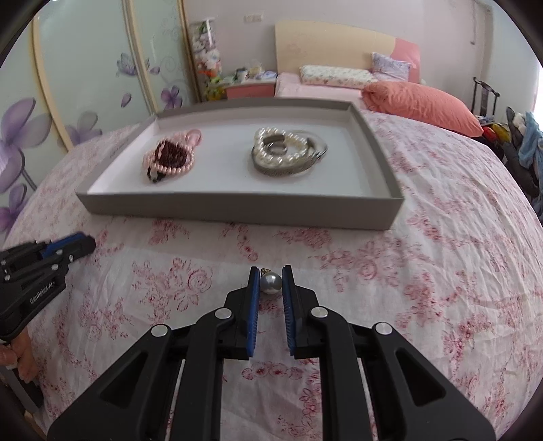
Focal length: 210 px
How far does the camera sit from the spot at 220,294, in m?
approximately 0.125 meters
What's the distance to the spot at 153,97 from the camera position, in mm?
approximately 1189 millimeters
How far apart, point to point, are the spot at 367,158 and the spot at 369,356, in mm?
approximately 187 millimeters
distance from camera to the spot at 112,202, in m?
approximately 0.159 meters
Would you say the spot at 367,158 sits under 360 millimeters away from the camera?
yes
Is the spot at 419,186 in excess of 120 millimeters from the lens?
yes
